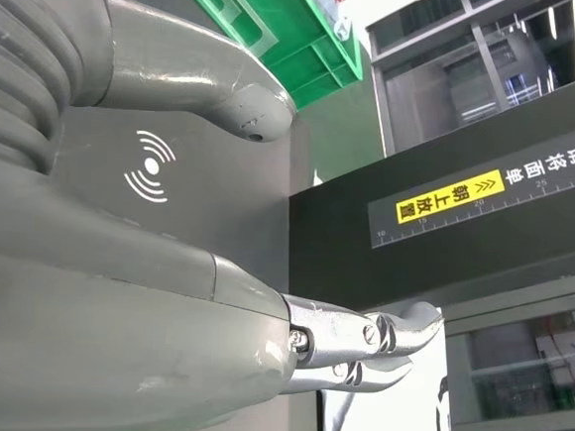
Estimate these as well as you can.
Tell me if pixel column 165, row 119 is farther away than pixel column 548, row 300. No.
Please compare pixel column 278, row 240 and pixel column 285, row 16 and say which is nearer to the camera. Pixel column 278, row 240.
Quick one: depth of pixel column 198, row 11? ~421 mm.
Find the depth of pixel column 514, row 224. ~270 mm.
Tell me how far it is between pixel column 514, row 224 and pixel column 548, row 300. ~2233 mm.
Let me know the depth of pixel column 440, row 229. ~302 mm.
